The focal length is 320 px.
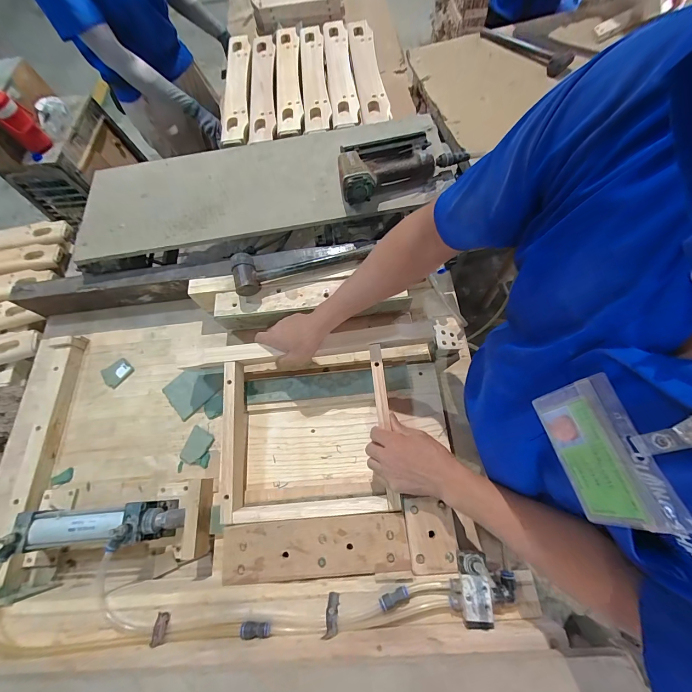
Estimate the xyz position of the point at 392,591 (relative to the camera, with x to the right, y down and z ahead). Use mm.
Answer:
(64, 340, 436)

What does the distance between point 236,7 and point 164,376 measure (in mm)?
1663

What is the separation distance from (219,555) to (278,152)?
2.747ft

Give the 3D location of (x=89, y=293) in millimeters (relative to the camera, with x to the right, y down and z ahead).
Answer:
(-560, -115, 686)

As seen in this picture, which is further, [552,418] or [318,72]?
[318,72]

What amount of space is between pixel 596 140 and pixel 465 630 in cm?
53.9

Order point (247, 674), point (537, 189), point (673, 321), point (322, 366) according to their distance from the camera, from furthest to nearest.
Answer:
point (322, 366) > point (247, 674) > point (537, 189) > point (673, 321)

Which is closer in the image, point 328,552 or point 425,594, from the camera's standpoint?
point 425,594

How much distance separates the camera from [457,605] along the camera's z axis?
42.1cm

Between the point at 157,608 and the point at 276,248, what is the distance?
79.2 centimetres

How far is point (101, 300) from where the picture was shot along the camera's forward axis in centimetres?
71.5

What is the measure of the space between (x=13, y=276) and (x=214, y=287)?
24.60 inches

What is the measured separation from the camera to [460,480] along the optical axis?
431 mm

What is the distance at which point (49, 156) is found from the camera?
1.35 meters

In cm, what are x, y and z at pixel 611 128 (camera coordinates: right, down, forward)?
(18.0, -14.7, 21.3)

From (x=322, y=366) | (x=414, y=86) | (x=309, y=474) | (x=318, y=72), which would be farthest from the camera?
(x=414, y=86)

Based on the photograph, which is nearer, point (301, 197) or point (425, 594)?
point (425, 594)

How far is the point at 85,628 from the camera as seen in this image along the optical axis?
454 mm

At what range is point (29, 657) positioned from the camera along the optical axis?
435 millimetres

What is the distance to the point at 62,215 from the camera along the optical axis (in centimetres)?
160.9

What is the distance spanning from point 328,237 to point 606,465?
0.65 m

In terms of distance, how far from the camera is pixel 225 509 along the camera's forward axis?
1.667ft

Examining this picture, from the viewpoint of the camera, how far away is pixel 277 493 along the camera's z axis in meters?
0.56
